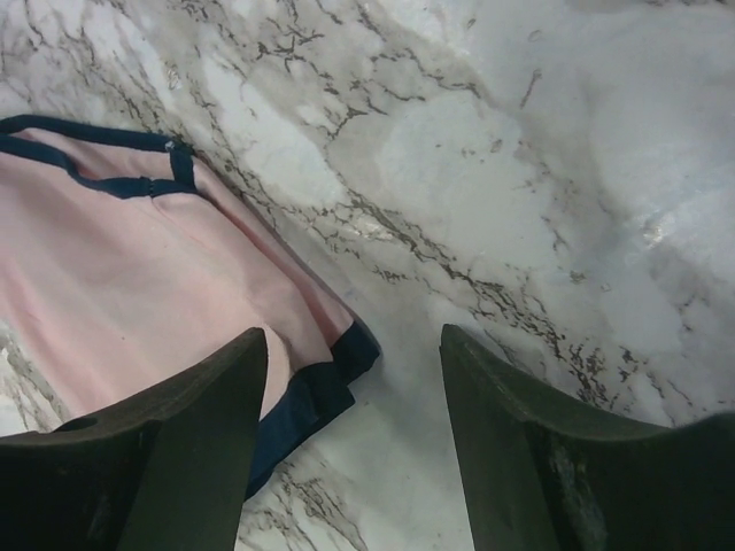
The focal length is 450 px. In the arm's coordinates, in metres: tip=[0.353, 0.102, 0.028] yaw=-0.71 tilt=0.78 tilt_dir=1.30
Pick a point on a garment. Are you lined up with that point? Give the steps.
Garment: pixel (139, 266)
Going straight down, the gripper lands at: (370, 324)
Offset right in the image ~ -0.102 m
Offset up in the image ~ 0.018 m
Image right, in the arm's axes = (cos(yaw), sin(yaw)) = (cos(-0.71), sin(-0.71)) = (0.758, -0.652)
Image up, in the arm's axes = (-sin(yaw), cos(yaw)) = (0.652, 0.758)
Move = offset right * image right + offset up * image up = -0.102 * (0.758, -0.652) + 0.018 * (0.652, 0.758) = (-0.066, 0.080) m
Goal = tip + move = (0.353, 0.102) + (-0.066, 0.080) = (0.287, 0.182) m
Length of the move = sqrt((-0.066)**2 + 0.080**2) = 0.104 m
Lined up (within 0.02 m)? 0.104 >= 0.02, so no
